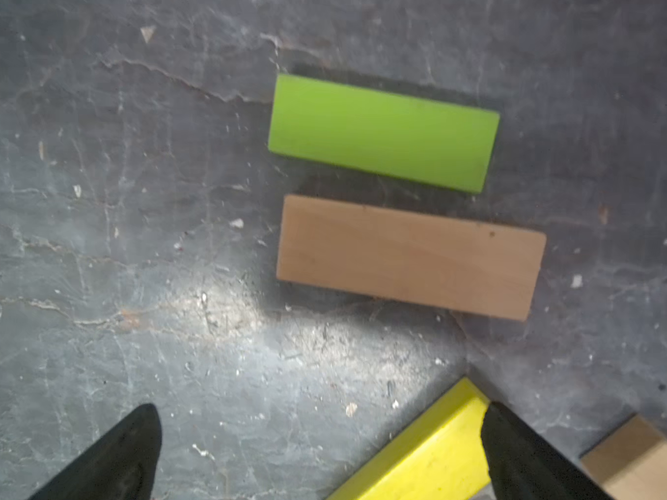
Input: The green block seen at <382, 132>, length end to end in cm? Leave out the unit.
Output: 7.7
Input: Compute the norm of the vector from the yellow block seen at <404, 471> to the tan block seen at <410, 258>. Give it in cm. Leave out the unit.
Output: 8.2
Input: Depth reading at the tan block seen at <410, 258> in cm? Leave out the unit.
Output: 11.9
